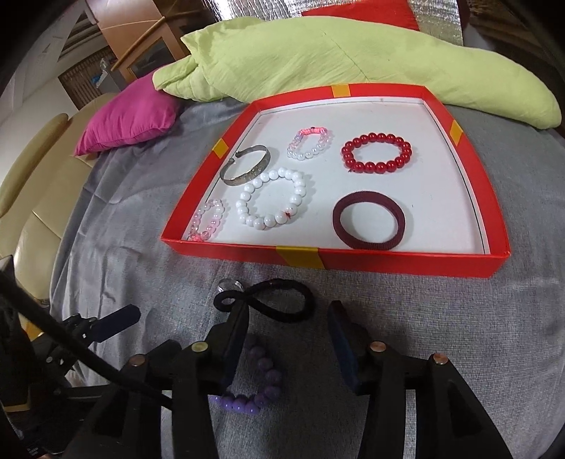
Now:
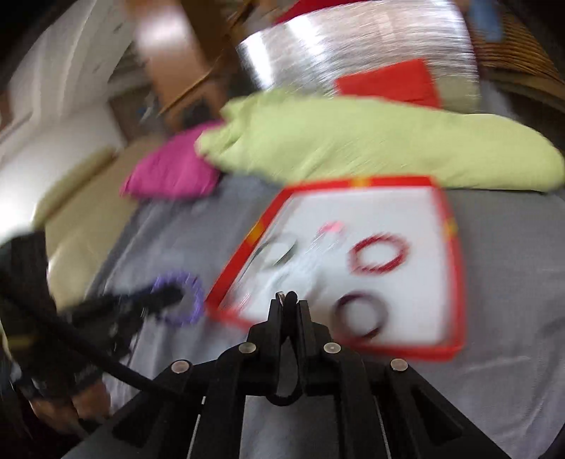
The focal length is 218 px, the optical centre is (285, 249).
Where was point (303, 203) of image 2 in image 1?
[274, 116]
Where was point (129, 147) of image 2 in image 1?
[82, 109]
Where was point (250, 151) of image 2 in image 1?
[211, 75]
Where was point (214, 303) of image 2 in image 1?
[175, 234]
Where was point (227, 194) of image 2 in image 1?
[190, 124]
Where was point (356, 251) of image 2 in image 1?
[348, 150]
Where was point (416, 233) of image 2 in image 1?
[416, 135]
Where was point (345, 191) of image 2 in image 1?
[323, 99]
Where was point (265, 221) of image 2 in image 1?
[231, 137]
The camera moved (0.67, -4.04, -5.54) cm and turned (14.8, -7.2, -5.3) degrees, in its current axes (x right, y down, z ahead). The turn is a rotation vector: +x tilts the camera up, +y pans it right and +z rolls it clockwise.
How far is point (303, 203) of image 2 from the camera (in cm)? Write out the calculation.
Same point in image 1: (274, 116)
Lens distortion: too large to triangulate
Depth by eye: about 38.6 cm
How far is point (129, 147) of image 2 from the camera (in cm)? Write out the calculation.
Same point in image 1: (82, 109)
Lens distortion: too large to triangulate
Depth by eye: about 80.8 cm
